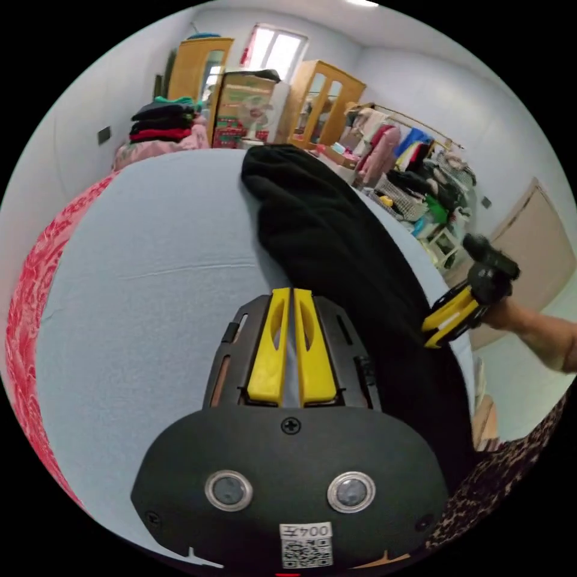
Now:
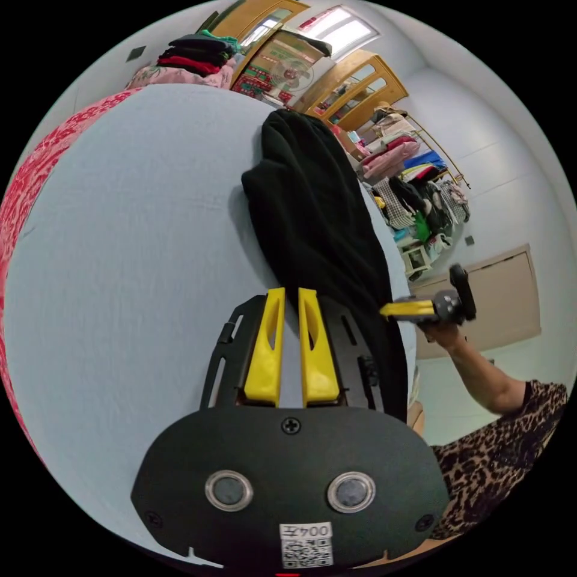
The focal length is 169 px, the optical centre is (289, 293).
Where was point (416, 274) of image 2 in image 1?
[449, 260]
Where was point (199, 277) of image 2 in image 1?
[199, 350]
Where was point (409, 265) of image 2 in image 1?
[440, 254]
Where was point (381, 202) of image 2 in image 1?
[388, 201]
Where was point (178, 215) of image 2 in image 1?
[170, 291]
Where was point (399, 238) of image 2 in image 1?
[419, 229]
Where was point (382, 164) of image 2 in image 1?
[375, 163]
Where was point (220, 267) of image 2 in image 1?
[218, 335]
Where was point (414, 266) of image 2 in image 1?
[445, 252]
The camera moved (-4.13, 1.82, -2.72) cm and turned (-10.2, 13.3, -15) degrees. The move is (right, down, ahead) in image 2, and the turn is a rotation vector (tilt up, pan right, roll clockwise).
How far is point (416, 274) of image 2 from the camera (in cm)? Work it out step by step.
Same point in image 1: (449, 260)
Lens distortion: too large to triangulate
Depth by eye ≈ 172.0 cm
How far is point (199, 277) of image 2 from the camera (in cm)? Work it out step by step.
Same point in image 1: (199, 350)
Lens distortion: too large to triangulate
Depth by eye ≈ 16.1 cm
